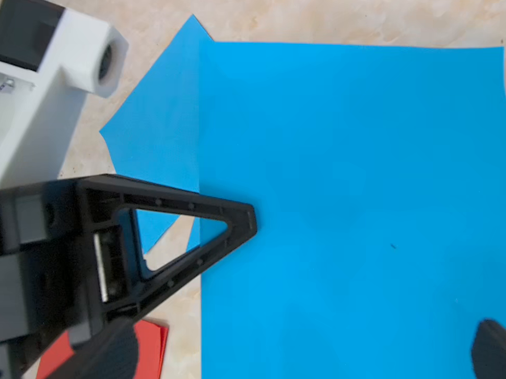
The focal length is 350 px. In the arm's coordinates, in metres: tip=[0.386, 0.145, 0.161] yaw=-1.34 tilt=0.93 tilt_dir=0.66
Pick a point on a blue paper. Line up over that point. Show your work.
Blue paper: pixel (356, 197)
Where the gripper would land: (399, 323)
Gap right in the image ≈ -0.015 m
Gap up in the image ≈ 0.057 m
Image right, in the arm's axes = (cos(yaw), sin(yaw)) = (cos(-1.34), sin(-1.34)) = (0.229, -0.973)
Image up, in the arm's axes = (-sin(yaw), cos(yaw)) = (0.973, 0.229)
Move = gap right × image right + gap up × image up = -0.015 × (0.229, -0.973) + 0.057 × (0.973, 0.229) = (0.052, 0.028) m
Target = tip + move = (0.386, 0.145) + (0.052, 0.028) = (0.438, 0.173) m
Length of the move = √(0.052² + 0.028²) = 0.059 m
Lined up before the move (within 0.02 m)? 0.059 ≥ 0.02, so no
